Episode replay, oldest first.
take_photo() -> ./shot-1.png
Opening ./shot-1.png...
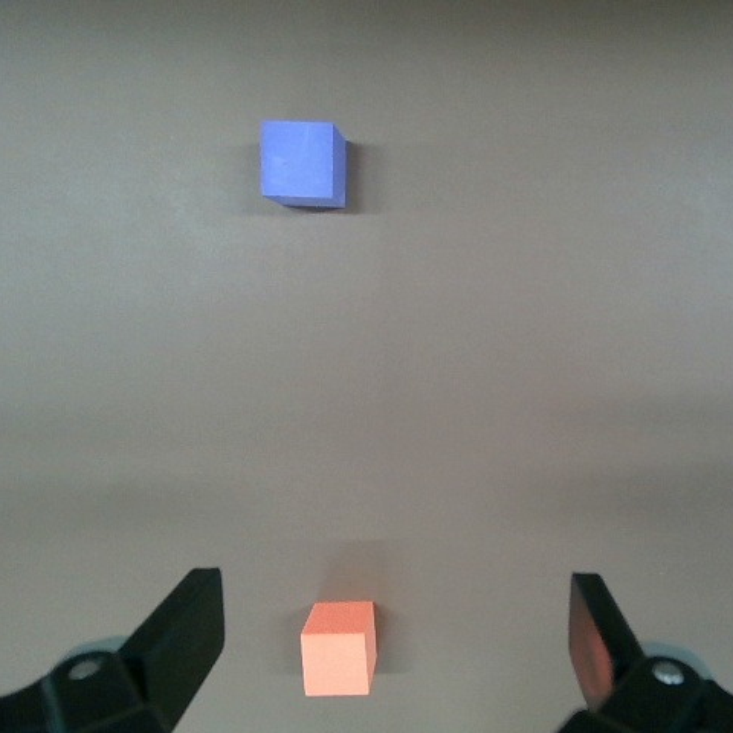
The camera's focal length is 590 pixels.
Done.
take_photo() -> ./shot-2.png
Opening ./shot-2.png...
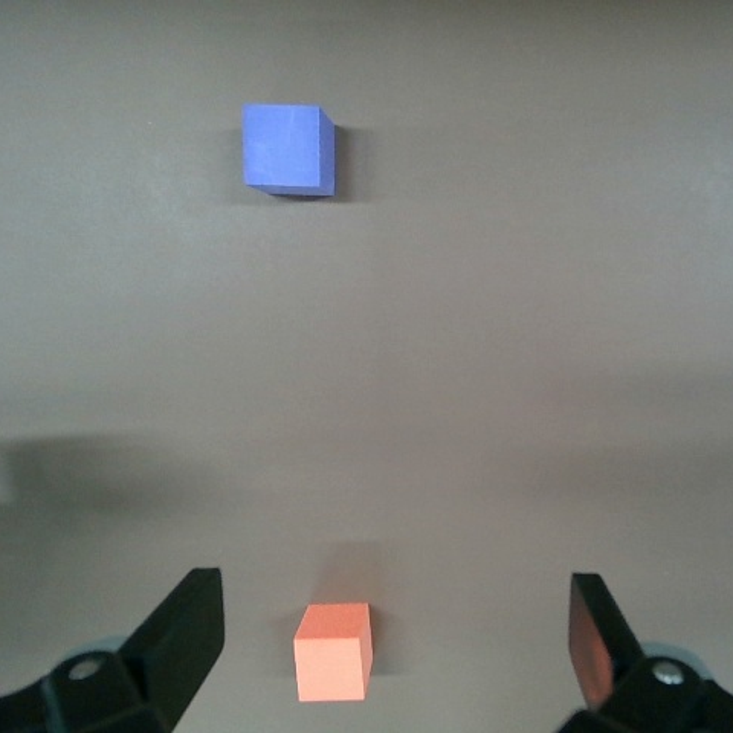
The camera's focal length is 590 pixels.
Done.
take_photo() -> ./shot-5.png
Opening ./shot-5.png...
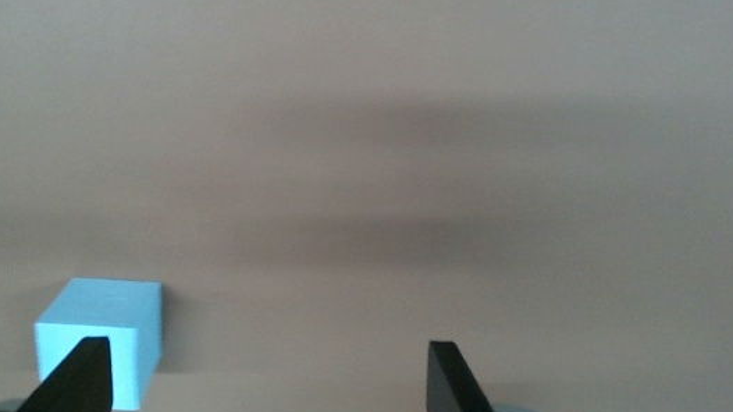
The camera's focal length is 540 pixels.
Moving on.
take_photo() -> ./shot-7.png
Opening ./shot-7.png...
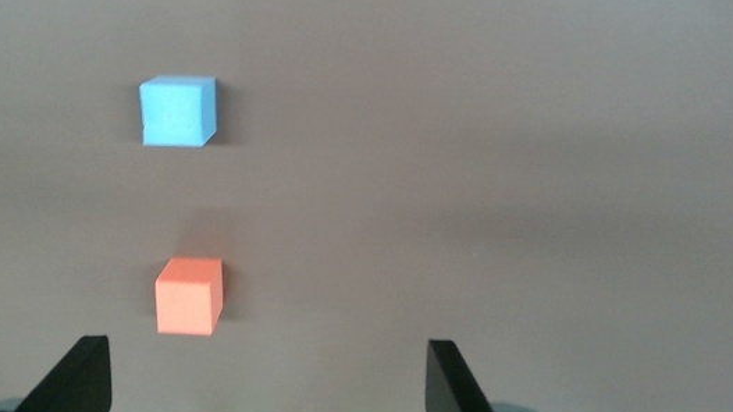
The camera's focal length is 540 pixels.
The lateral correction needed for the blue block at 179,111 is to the left.
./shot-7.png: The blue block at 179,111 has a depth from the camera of 0.523 m.
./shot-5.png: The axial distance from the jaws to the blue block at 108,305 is 0.179 m.
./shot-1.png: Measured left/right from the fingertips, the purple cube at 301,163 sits 0.100 m to the left.
